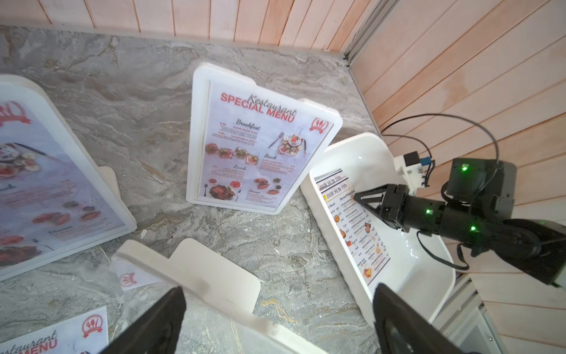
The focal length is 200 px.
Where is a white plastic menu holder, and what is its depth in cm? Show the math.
Location: (262, 134)
Edge pixels: (190, 129), (308, 172)
Apparent size = sqrt((308 - 190)**2 + (172 - 129)**2) = 126 px
Physical size ~ 16.2 cm
Depth = focal length * physical size / apparent size = 200 * 16.2 / 126 = 25.7 cm
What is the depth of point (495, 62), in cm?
41.6
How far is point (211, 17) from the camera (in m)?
0.445
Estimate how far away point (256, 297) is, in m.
0.323
